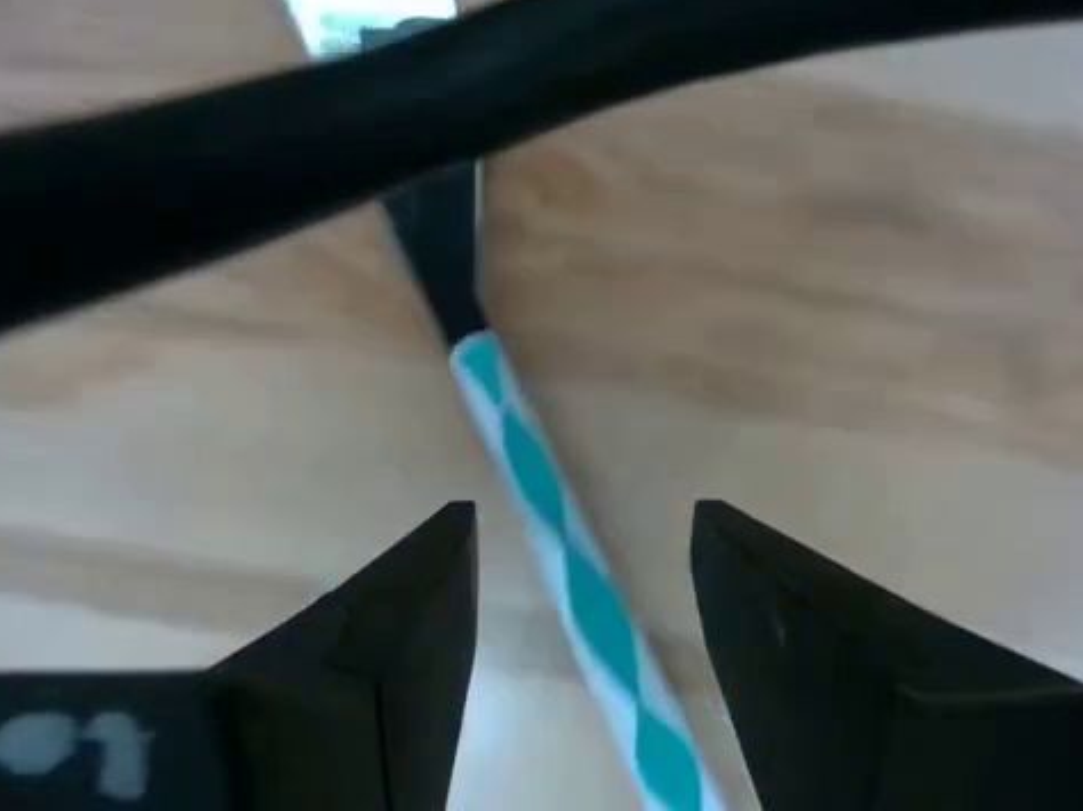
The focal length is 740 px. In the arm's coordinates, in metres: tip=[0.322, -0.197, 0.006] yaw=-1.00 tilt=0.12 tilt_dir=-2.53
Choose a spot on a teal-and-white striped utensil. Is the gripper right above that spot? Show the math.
Teal-and-white striped utensil: at (563, 558)
Spot straight below the gripper: (587, 488)
Gap right in the image ~ -0.004 m
Gap up in the image ~ -0.012 m
Image right, in the arm's axes = (cos(yaw), sin(yaw)) = (cos(-1.00), sin(-1.00)) = (0.540, -0.841)
Image up, in the arm's axes = (-sin(yaw), cos(yaw)) = (0.841, 0.540)
Move = gap right * image right + gap up * image up = -0.004 * (0.540, -0.841) + (-0.012) * (0.841, 0.540) = (-0.012, -0.003) m
Goal = tip + move = (0.322, -0.197) + (-0.012, -0.003) = (0.310, -0.200) m
Distance to move = sqrt((-0.012)**2 + (-0.003)**2) = 0.012 m
Lined up (within 0.02 m)? 0.012 < 0.02, so yes
